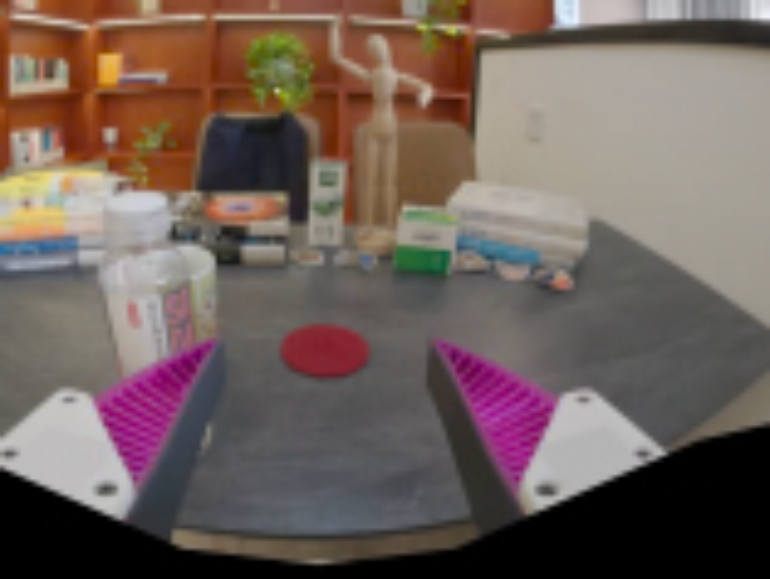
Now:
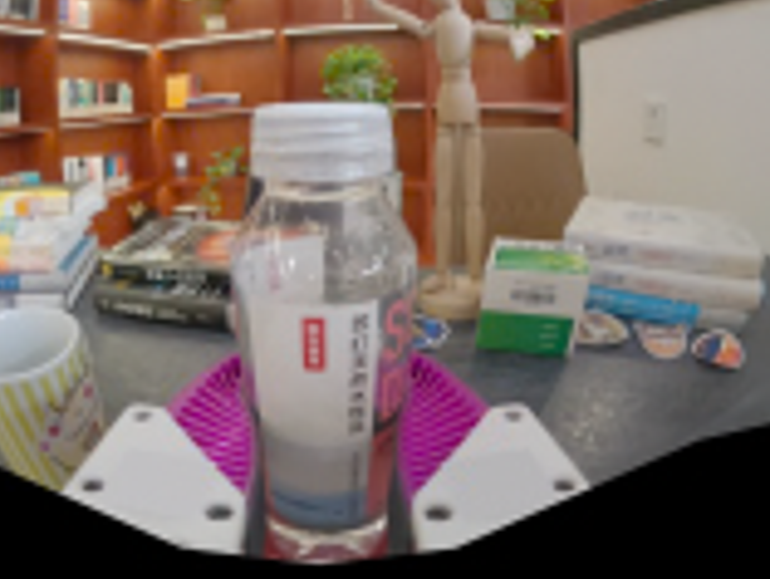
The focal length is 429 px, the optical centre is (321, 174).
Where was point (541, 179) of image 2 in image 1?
[439, 163]
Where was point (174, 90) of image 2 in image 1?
[106, 67]
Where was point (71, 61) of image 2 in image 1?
[18, 39]
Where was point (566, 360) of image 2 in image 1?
[447, 277]
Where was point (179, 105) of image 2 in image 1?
[110, 81]
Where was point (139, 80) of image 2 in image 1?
[75, 57]
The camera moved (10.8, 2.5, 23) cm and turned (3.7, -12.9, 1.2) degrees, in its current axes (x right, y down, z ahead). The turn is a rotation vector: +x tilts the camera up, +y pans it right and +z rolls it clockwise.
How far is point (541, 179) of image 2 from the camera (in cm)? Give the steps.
In image 1: (439, 163)
Lens distortion: too large to triangulate
Depth ≈ 92.8 cm
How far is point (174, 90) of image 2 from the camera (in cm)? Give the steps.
In image 1: (106, 67)
Lens distortion: too large to triangulate
Depth ≈ 245.9 cm
